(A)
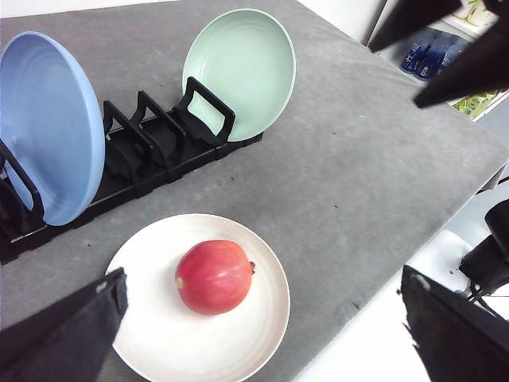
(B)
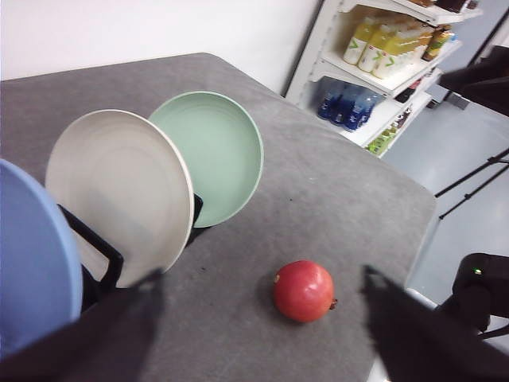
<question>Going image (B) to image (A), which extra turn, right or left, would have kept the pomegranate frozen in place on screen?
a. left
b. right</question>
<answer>a. left</answer>
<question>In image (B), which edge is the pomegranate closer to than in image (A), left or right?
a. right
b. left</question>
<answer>a. right</answer>
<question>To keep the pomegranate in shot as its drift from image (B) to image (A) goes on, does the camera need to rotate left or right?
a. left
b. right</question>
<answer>a. left</answer>
